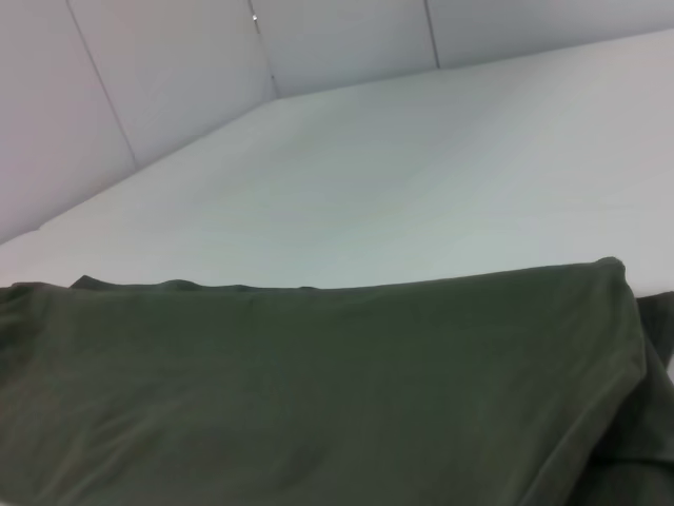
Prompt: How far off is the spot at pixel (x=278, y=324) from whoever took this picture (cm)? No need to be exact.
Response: Approximately 46 cm.

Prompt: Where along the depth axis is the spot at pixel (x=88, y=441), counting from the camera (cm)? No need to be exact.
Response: The camera is 40 cm from the spot at pixel (x=88, y=441).

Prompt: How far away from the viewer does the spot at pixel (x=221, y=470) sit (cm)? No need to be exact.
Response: Estimated at 33 cm.

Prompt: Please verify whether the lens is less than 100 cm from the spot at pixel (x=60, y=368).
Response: Yes

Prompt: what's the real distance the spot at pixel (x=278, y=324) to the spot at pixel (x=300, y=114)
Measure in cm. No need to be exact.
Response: Estimated: 76 cm.

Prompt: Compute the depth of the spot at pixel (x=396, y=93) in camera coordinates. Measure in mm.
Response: The camera is 1069 mm from the spot at pixel (x=396, y=93).

